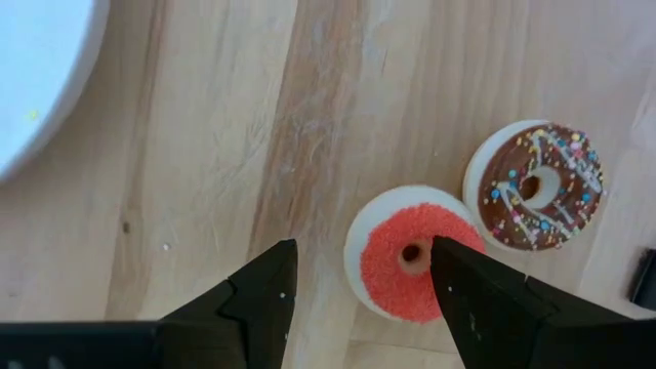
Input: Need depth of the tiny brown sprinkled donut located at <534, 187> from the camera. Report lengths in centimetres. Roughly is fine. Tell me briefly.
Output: The tiny brown sprinkled donut located at <534, 187> appears at a camera distance of 12cm.
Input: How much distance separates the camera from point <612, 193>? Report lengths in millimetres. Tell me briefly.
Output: The distance from the camera to point <612, 193> is 142mm.
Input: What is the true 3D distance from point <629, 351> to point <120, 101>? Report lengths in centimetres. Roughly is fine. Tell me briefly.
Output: A straight line from point <629, 351> to point <120, 101> would be 14cm long.
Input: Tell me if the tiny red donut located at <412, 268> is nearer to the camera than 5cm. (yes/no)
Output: no
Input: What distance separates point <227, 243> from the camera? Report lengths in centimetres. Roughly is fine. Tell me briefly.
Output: Seen from the camera, point <227, 243> lies at a depth of 13cm.
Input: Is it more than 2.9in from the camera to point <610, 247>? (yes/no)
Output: yes
